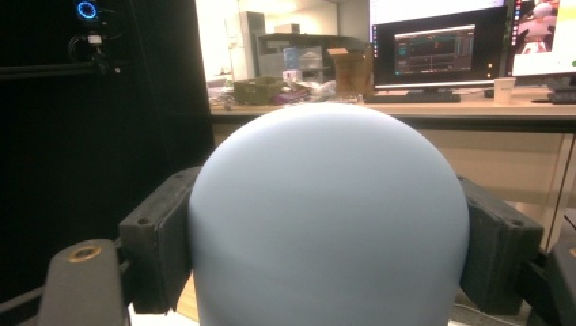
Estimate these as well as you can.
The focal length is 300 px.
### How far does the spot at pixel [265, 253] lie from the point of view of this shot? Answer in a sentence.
Seen from the camera, the spot at pixel [265, 253] lies at a depth of 6.9 centimetres.

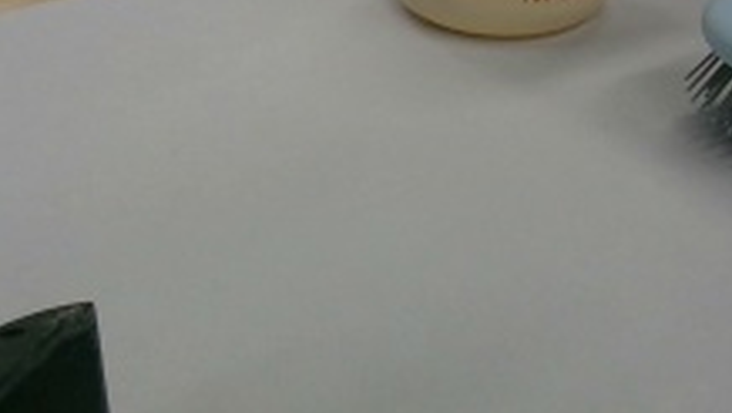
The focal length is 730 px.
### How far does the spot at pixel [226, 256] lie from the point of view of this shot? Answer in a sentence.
Seen from the camera, the spot at pixel [226, 256] lies at a depth of 21.7 centimetres.

